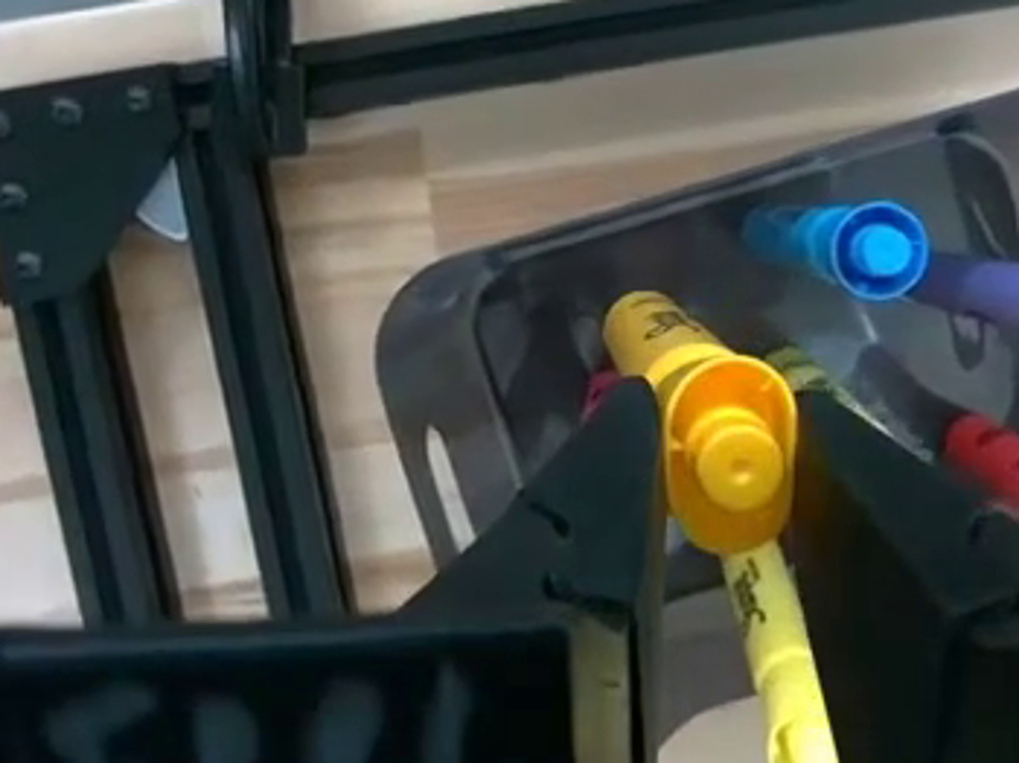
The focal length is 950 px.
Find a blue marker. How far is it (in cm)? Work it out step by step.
Position in the image: (854, 243)
Edges: (835, 208), (835, 283)
Size in the image = 283 - 208 = 75 px
Real size ~ 1.5 cm
Distance from the camera = focal length * real size / size in the image = 950 * 1.5 / 75 = 19.0 cm
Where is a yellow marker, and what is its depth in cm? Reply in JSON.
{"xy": [723, 397], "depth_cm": 10.4}
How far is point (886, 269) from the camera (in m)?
0.174
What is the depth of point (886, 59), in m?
0.297
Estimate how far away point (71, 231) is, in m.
0.264
